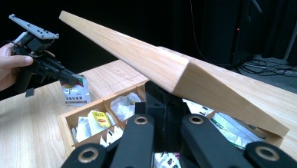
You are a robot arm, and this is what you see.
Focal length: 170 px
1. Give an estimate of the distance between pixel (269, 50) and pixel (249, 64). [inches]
12.5
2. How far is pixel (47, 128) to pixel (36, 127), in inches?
1.1
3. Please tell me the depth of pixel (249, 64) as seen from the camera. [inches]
72.6
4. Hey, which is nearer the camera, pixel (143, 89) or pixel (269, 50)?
pixel (143, 89)
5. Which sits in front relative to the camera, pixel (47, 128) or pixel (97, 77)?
pixel (47, 128)
